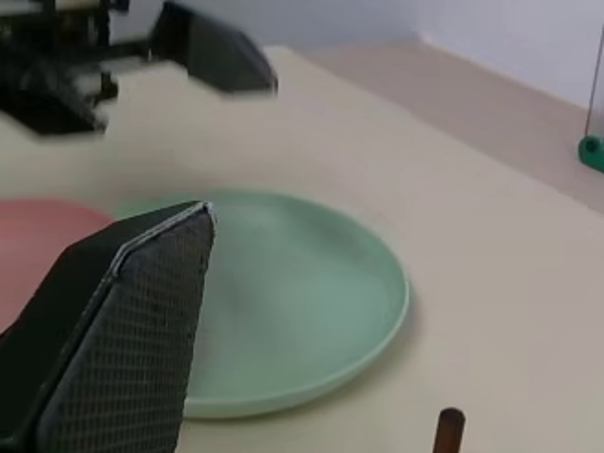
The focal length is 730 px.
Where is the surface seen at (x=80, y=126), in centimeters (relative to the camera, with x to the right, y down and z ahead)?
(-7.7, -3.6, 26.4)

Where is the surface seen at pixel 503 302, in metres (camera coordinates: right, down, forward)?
(0.118, 0.045, 0.420)

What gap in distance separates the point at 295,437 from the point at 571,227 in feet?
0.932

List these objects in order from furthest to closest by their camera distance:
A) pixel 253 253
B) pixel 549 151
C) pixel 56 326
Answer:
pixel 549 151 → pixel 253 253 → pixel 56 326

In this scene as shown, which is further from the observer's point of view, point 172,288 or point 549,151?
point 549,151

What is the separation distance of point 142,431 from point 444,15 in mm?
869

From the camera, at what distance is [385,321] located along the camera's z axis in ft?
1.247

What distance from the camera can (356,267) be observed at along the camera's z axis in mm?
426

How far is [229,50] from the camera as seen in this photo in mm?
305

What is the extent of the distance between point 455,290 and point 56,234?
0.220 metres

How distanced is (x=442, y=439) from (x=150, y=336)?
15.3 cm

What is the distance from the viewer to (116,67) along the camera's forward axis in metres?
0.327

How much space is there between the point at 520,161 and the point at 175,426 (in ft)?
1.846

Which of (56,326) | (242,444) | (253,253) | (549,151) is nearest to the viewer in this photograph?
(56,326)

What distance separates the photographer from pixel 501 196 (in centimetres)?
54.5

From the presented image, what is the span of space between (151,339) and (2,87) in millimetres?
223

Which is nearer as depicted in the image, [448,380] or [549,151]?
[448,380]

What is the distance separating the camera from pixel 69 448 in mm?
65

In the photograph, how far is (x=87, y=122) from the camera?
263 millimetres

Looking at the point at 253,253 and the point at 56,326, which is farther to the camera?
the point at 253,253

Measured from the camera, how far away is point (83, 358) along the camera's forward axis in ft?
0.222

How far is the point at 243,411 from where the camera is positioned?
32.7cm

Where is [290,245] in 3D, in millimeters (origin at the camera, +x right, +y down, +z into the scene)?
(-6, 11, 451)
